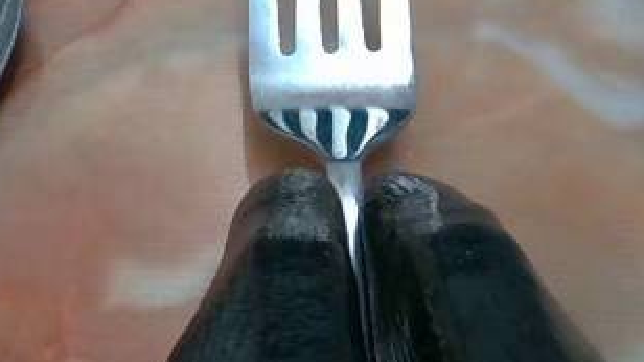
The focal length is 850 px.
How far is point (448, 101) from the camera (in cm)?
12.5
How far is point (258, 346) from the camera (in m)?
0.064
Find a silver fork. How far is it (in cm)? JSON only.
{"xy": [337, 101], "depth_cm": 12.2}
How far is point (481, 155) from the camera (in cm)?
12.1
